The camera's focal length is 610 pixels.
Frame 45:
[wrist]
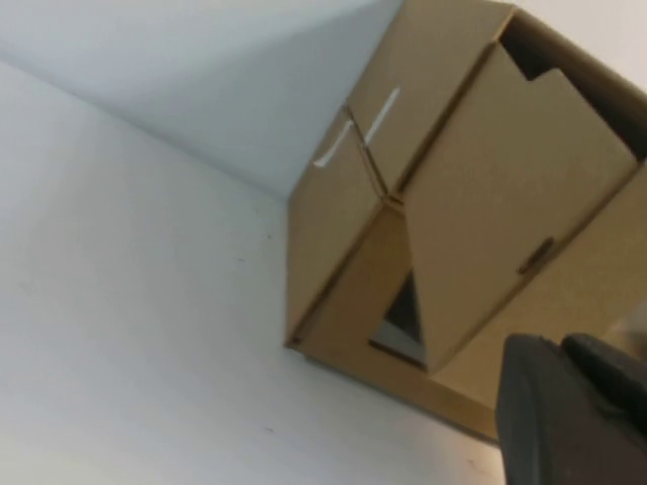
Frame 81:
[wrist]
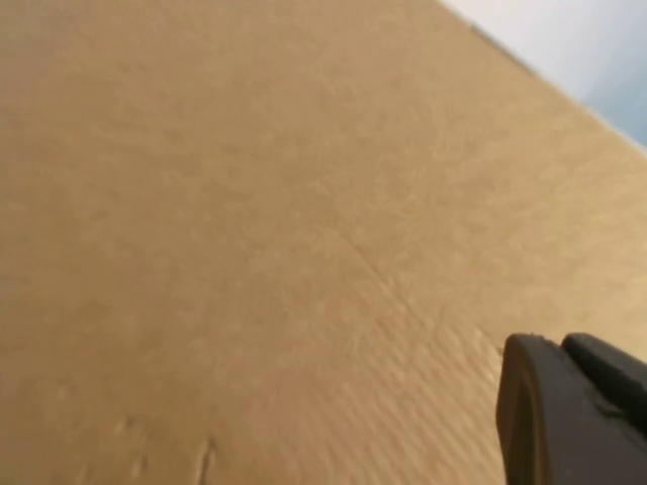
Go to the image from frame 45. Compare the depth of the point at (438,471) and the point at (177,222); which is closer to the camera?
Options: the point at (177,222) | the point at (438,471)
the point at (438,471)
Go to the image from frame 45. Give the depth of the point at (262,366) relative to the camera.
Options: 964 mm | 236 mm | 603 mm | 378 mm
378 mm
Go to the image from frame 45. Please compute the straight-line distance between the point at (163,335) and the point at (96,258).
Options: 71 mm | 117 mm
71 mm
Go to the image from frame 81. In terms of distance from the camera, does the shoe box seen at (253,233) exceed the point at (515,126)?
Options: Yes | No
No
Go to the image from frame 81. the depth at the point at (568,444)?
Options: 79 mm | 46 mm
79 mm
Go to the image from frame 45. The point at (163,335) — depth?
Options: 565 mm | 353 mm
353 mm
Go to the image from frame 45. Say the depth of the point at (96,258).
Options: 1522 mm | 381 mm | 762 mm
381 mm
